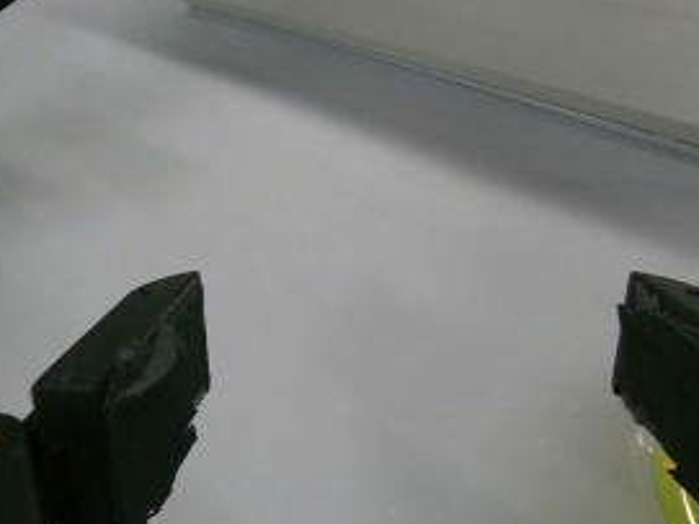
i need the depth for the spot at pixel (413, 396)
Use meters. 0.202 metres
Find the distance between the spot at pixel (651, 91) and the camera. Use meters. 0.234 metres
Depth to the spot at pixel (439, 60), please. Use meters. 0.286 metres
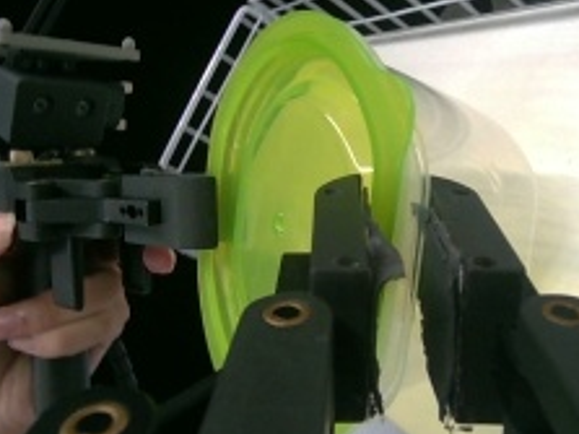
i need the depth for the spot at pixel (24, 344)
Use meters. 0.240 metres
Find the distance between the spot at pixel (450, 276) and the camera. Use meters. 0.078 metres
Depth to the spot at pixel (3, 274), please. Use meters. 0.236 metres
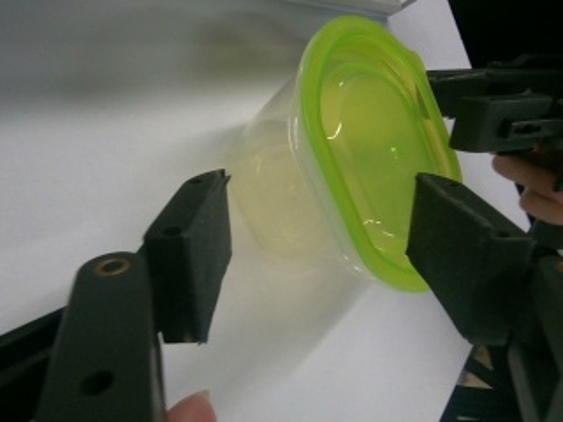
i need the depth for the spot at pixel (542, 130)
Use meters. 0.164 metres
Find the distance between the spot at pixel (375, 382) and the camera. Use meters. 0.201 metres
Depth to the spot at pixel (183, 329), please. Use meters. 0.080 metres
